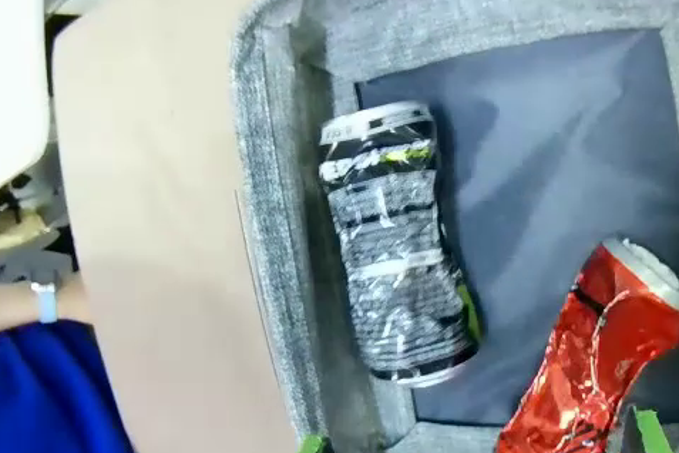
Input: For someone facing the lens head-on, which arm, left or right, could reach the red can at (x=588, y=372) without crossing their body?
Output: left
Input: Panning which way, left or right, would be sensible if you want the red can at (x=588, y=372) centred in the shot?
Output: right
